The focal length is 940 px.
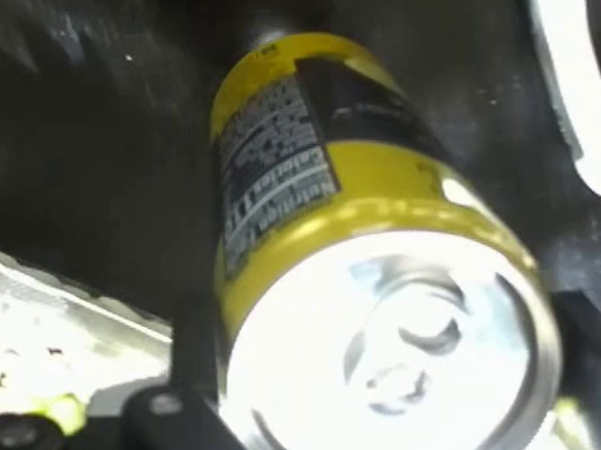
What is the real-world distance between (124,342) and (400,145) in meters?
0.150

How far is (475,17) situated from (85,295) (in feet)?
0.500

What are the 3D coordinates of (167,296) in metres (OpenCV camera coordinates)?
(-0.046, 0.025, 0.325)

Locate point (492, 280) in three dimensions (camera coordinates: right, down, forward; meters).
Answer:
(0.031, 0.009, 0.158)

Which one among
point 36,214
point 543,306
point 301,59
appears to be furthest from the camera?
point 36,214

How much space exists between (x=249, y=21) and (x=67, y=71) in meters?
0.058

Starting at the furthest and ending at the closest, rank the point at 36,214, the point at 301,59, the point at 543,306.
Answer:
the point at 36,214, the point at 301,59, the point at 543,306

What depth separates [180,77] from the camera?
0.960 feet

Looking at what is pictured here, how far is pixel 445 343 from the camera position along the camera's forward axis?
16.1 cm

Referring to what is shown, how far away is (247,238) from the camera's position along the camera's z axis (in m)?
0.169

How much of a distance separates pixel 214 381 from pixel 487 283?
5.2 centimetres

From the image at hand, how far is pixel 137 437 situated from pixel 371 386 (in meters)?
0.056

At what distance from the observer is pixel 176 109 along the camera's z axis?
29.7cm

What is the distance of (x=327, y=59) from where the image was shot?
237 mm

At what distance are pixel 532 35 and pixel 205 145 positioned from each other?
10.7cm

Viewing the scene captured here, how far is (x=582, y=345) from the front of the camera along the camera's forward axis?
15.0 centimetres

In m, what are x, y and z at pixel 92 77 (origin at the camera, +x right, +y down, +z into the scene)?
(-0.065, -0.046, 0.289)

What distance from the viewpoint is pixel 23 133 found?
294 mm

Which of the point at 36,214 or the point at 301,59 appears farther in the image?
the point at 36,214

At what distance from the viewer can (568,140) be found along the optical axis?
0.304 metres

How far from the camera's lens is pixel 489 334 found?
0.160 meters
